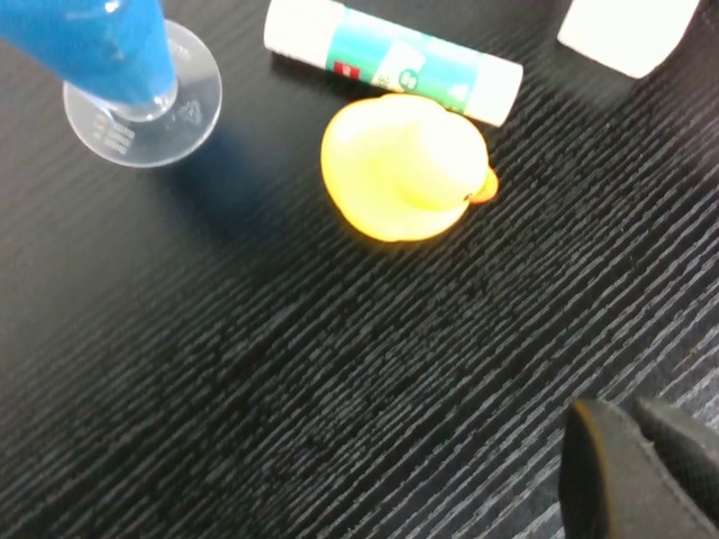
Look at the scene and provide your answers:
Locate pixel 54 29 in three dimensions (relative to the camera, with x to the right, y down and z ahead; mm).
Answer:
(-60, -48, 134)

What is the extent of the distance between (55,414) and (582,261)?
0.176 metres

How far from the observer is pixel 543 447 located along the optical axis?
217 mm

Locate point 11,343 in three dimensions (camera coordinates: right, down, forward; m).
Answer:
(-0.110, 0.021, 0.218)

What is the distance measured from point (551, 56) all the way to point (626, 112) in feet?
0.107

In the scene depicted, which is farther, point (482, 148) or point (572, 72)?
point (572, 72)

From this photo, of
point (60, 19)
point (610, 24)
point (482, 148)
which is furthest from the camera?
point (610, 24)

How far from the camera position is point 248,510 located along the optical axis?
0.211m

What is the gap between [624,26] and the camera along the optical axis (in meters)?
0.220

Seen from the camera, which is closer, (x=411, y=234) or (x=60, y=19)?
(x=60, y=19)

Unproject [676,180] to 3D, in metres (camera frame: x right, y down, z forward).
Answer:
(0.107, -0.033, 0.235)

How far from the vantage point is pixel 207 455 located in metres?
0.213

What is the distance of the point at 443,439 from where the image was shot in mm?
217

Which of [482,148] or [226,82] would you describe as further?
[226,82]

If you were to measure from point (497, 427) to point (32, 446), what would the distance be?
0.474 feet

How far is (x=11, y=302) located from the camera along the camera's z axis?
22.0 cm

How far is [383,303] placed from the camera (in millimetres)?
224

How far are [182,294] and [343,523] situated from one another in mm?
88

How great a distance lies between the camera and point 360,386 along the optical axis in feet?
0.717

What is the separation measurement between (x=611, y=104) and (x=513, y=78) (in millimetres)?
42

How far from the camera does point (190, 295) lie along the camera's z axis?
0.222m

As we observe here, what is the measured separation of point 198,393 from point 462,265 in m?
0.095

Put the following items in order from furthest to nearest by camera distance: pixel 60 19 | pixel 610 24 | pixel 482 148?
pixel 610 24 > pixel 482 148 > pixel 60 19
